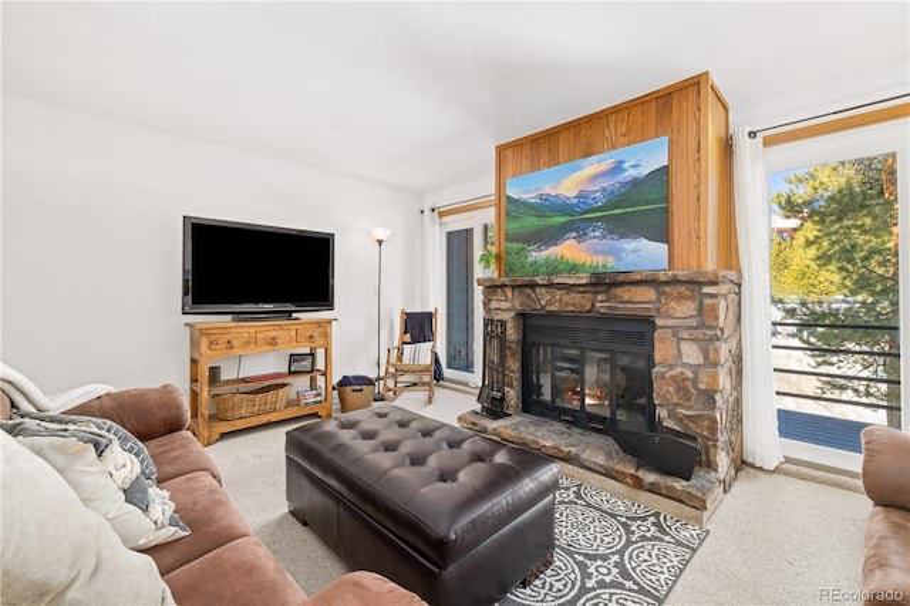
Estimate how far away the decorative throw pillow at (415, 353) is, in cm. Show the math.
Edges: (401, 353), (431, 353)
True span ≈ 34.8 cm
Apparent span = 431 - 401 = 30 px
Focal length ≈ 390 px
Depth = focal length · true span / apparent span = 390 · 34.8 / 30 = 452.4 cm
